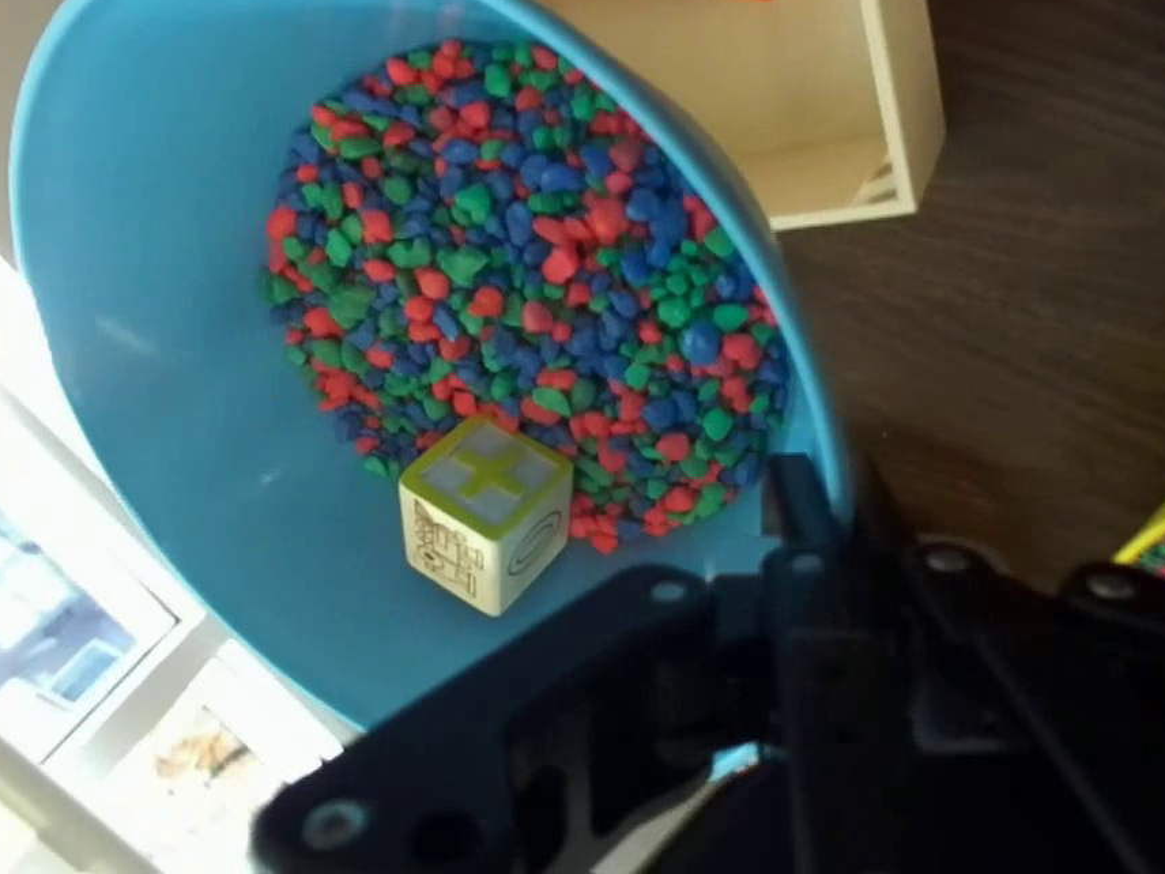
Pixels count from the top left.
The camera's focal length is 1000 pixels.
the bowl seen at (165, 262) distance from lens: 21.6 cm
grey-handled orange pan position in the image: Not found
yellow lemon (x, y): No yellow lemon in this image
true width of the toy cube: 4.1 cm
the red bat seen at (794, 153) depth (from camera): No red bat in view
